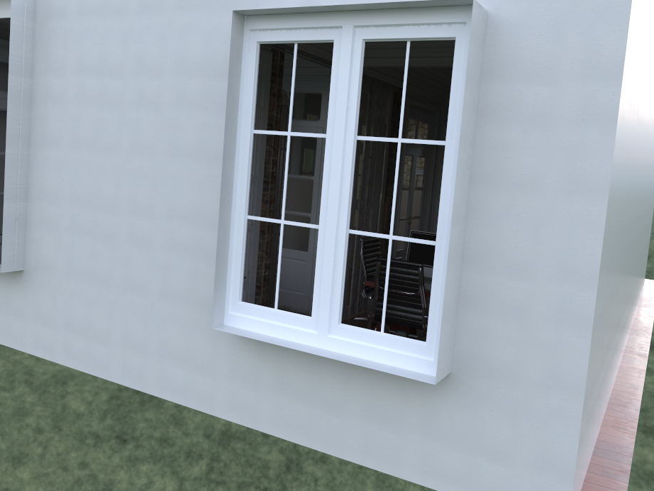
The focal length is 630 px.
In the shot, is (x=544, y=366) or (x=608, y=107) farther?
(x=544, y=366)

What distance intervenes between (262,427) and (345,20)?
2639mm

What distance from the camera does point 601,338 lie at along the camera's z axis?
3.82 meters

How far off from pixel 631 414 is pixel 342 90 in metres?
3.56

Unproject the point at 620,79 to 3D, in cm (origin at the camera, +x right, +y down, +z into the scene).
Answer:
(143, -81, 302)

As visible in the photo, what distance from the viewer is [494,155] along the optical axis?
3340 millimetres

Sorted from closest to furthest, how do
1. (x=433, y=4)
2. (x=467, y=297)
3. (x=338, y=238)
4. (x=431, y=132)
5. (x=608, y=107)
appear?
(x=608, y=107) < (x=433, y=4) < (x=467, y=297) < (x=338, y=238) < (x=431, y=132)

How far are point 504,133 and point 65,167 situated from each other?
3459 millimetres

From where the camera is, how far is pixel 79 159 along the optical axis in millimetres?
4903

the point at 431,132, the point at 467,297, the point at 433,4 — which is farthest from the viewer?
the point at 431,132

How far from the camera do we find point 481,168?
3379mm

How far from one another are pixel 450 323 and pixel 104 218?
9.23 ft

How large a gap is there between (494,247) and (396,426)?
1215 mm

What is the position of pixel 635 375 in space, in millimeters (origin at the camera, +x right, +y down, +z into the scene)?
(2963, 1249, 6086)

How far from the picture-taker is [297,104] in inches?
285

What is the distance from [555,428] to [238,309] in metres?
2.00

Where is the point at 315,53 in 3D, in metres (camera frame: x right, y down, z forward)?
(-0.11, -1.79, 5.80)

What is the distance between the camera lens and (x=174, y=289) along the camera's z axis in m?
4.52

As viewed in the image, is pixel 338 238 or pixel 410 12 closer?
pixel 410 12

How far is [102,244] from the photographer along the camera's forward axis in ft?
15.9

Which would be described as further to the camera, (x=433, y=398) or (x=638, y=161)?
(x=638, y=161)

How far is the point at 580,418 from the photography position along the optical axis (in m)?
3.24

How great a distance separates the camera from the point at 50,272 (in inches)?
203
